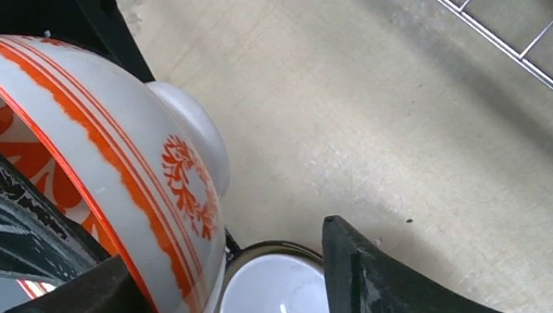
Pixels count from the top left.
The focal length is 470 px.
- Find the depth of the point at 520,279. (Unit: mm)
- Around 261 mm
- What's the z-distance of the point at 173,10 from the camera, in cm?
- Around 45.2 cm
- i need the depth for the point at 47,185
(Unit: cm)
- Around 14.5 cm
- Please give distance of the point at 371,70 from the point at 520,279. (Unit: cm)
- Around 15.7 cm
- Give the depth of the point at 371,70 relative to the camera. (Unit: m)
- Around 0.322 m
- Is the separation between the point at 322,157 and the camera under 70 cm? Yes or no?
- Yes
